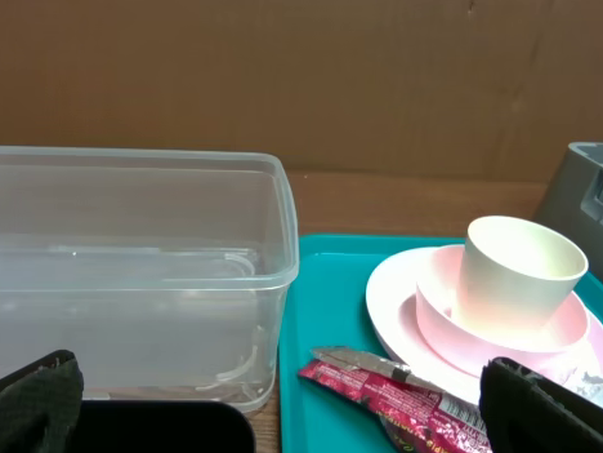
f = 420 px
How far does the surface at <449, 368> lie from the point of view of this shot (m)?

0.28 metres.

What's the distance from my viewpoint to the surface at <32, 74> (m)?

0.55 metres.

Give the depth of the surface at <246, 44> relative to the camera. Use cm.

53 centimetres.

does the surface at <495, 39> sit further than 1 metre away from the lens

No.

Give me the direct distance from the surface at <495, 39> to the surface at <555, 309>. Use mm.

393 millimetres.

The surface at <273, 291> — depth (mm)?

234 millimetres.

